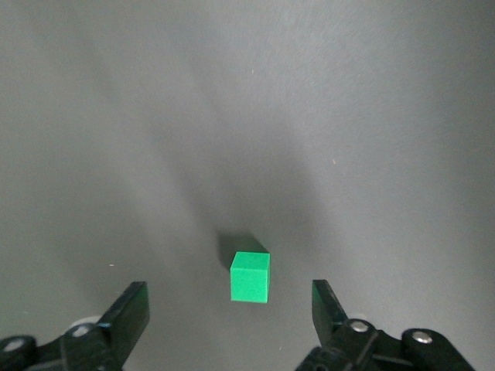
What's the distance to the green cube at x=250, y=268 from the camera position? The green cube at x=250, y=268 sits 277mm from the camera.
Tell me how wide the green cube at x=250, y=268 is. For the green cube at x=250, y=268, the width is 36mm.
